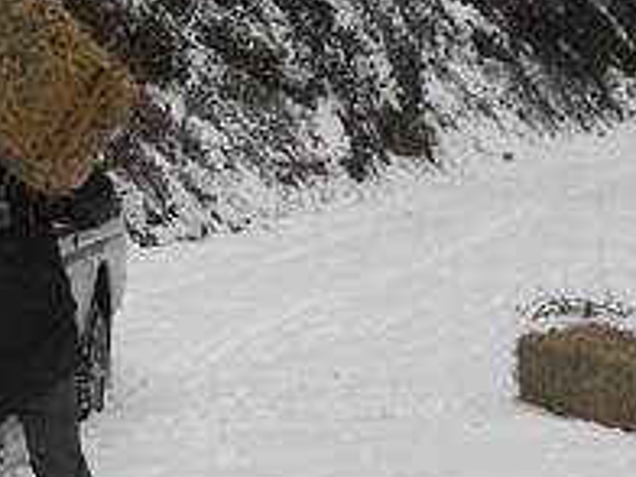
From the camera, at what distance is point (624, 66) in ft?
134

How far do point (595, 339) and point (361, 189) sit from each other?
1547cm

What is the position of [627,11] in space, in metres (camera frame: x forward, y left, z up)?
(42.20, -7.07, 5.25)

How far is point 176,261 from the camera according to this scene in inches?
699

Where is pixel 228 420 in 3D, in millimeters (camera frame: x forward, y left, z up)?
(9367, 472, -966)

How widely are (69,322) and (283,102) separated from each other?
19.6m

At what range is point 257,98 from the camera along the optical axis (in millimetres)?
24536

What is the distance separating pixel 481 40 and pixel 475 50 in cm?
70

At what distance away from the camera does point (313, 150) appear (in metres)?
25.0

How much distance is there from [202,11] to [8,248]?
785 inches

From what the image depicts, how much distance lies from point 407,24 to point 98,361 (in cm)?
2365

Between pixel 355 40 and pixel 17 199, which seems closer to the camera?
pixel 17 199

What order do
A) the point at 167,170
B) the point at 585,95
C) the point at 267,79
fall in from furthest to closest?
the point at 585,95 → the point at 267,79 → the point at 167,170

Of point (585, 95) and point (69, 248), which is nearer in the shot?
point (69, 248)

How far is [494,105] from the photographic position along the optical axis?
33.5 metres

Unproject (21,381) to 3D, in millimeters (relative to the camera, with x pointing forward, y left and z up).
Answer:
(5578, 948, -459)

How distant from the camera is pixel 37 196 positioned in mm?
5575

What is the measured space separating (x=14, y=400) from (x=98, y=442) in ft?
10.3

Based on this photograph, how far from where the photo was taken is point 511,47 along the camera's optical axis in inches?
1424

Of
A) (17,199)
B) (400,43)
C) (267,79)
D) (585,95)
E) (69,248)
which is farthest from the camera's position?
(585,95)

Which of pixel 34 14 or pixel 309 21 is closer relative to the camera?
pixel 34 14

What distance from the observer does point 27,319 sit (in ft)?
18.3

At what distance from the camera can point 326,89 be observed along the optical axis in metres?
26.9
